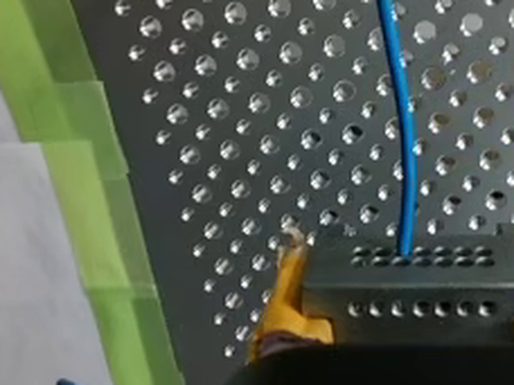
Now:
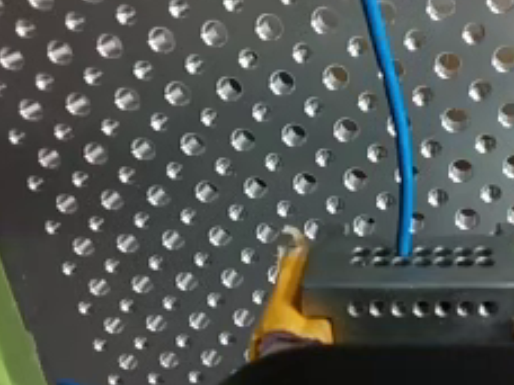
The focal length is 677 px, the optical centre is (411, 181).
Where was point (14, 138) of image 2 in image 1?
[177, 217]
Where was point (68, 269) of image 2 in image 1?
[214, 314]
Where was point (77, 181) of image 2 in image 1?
[225, 246]
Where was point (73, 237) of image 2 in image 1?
[220, 289]
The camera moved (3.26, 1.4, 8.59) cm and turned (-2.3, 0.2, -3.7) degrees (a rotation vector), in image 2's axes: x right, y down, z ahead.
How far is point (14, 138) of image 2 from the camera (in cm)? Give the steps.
Match in image 1: (177, 217)
Lens distortion: small
Corrected for the turn = (177, 217) rotated by (2.3, -0.2, 3.7) degrees = (174, 175)
Shift in x = 174 - 14 = 160 px
Pixels from centre = 174 - 411 = -237 px
Depth = (focal length × move right - pixels from centre × move ahead) / shift = (677 × 3.26 - (-237) × 8.59) / 160 = (2207.02 - (-2035.83)) / 160 = 4242.85 / 160 = 26.5 cm
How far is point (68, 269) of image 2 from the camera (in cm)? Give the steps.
Match in image 1: (214, 314)
Lens distortion: small
Corrected for the turn = (214, 314) rotated by (2.3, -0.2, 3.7) degrees = (205, 273)
Shift in x = 205 - 68 = 137 px
Pixels from centre = 205 - 411 = -206 px
Depth = (focal length × move right - pixels from centre × move ahead) / shift = (677 × 3.26 - (-206) × 8.59) / 137 = (2207.02 - (-1769.54)) / 137 = 3976.56 / 137 = 29.0 cm
